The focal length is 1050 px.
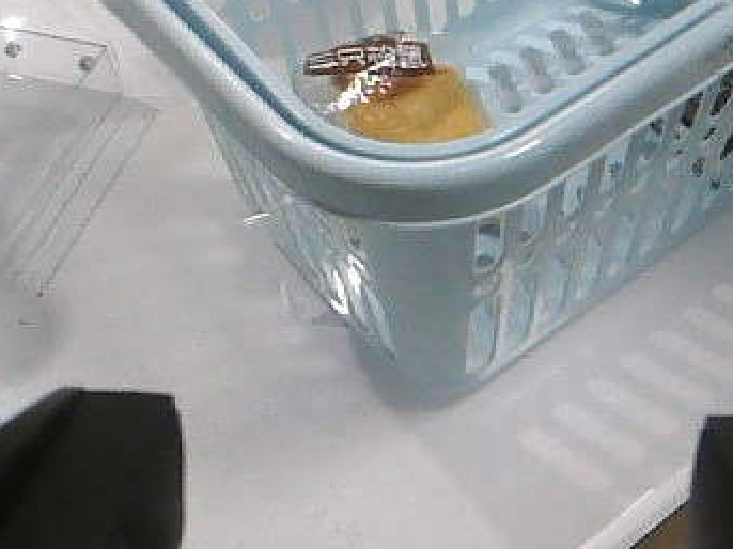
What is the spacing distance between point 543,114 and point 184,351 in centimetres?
24.3

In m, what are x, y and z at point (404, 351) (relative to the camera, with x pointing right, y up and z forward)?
(0.015, -0.030, 0.413)

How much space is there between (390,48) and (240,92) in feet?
0.630

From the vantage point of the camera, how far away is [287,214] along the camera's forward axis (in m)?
0.434

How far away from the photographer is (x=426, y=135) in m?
0.467

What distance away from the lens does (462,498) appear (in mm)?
422

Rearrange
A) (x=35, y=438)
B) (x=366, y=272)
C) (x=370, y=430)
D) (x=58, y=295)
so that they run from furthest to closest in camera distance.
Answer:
(x=58, y=295) > (x=370, y=430) > (x=366, y=272) > (x=35, y=438)

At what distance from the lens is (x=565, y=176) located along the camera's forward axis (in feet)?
0.961

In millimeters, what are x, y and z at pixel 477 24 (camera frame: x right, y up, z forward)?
(60, 136, 563)

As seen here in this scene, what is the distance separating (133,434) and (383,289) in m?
0.270

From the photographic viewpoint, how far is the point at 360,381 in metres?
0.458

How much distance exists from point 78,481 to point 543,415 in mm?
357

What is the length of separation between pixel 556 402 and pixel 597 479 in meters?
0.038

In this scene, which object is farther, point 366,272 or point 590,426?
point 590,426

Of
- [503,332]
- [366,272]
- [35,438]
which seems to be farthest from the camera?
[503,332]

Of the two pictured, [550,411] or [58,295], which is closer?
[550,411]

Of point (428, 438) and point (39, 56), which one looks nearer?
point (428, 438)

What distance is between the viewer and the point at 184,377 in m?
0.468

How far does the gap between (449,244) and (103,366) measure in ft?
0.676

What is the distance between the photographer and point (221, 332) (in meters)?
0.480

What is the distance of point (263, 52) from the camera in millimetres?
493

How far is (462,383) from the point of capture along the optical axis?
1.429ft

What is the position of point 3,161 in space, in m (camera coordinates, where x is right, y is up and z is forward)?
(-0.186, 0.059, 0.557)
